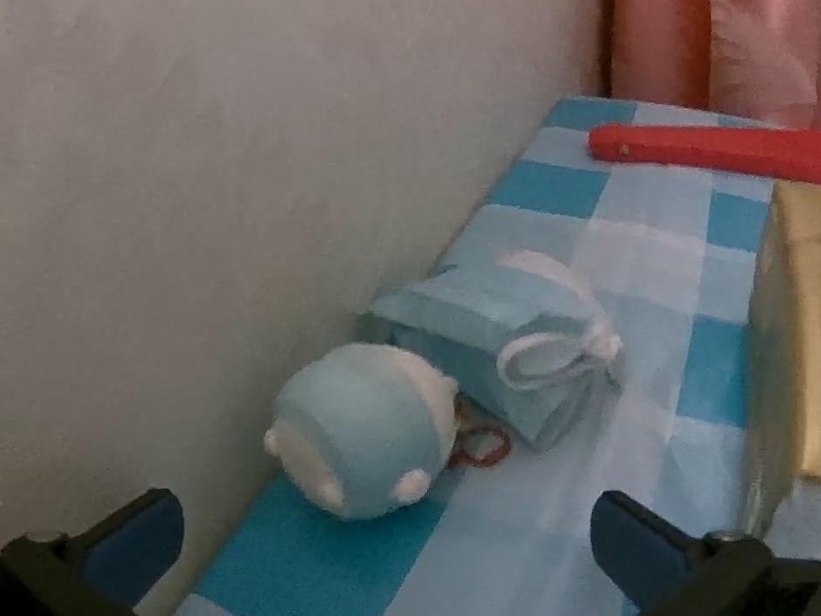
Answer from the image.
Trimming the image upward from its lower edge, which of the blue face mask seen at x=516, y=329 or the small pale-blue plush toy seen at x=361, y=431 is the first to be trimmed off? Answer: The small pale-blue plush toy
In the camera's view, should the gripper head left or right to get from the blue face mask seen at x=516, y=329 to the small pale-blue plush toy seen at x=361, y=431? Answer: Left
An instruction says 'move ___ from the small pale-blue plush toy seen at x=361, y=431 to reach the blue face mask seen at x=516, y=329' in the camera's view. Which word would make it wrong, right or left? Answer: Left
